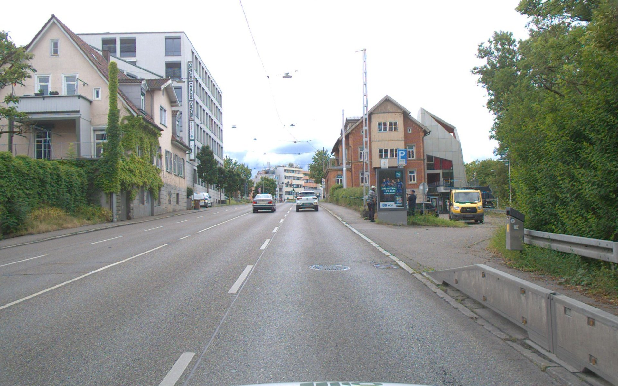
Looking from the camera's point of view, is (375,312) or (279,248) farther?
(279,248)

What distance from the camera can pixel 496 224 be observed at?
13797mm

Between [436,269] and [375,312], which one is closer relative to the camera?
[375,312]

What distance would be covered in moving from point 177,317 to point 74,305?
1.77 meters

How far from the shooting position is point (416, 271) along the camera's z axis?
32.6 feet

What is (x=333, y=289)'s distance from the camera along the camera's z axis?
27.2 ft

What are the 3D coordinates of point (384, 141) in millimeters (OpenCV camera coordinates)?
(9695, -6442, 71806)

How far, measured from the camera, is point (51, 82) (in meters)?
36.4

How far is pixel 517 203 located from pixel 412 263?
3011 millimetres

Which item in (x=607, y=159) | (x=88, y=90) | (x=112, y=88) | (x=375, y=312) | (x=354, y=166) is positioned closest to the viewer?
(x=375, y=312)

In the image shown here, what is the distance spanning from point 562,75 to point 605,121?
6.99 ft

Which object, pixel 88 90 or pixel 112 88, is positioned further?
pixel 88 90

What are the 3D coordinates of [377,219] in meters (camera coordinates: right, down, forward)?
(3.03, 1.34, 24.82)

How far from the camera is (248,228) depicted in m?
22.2

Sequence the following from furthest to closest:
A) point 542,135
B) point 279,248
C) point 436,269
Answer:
point 279,248
point 542,135
point 436,269

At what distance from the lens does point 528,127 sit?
36.6ft

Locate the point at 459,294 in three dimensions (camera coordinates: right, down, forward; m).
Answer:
(2.20, 1.52, 7.90)

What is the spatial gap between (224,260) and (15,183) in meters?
15.9

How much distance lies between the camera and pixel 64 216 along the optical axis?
26.8m

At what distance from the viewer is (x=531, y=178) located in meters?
11.4

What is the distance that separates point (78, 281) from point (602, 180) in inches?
355

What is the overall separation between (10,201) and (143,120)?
49.3 ft

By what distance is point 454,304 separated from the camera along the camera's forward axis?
286 inches
